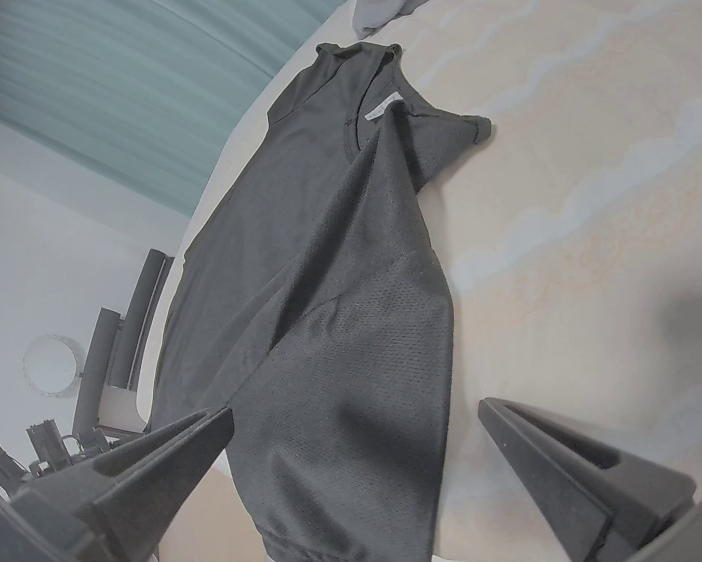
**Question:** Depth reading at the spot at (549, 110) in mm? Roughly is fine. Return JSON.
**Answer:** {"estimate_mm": 90}

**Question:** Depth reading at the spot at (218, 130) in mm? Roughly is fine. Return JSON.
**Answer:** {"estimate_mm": 1680}

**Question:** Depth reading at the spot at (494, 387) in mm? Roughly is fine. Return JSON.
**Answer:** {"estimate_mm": 77}

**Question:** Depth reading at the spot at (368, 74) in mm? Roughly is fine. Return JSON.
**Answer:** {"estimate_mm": 217}

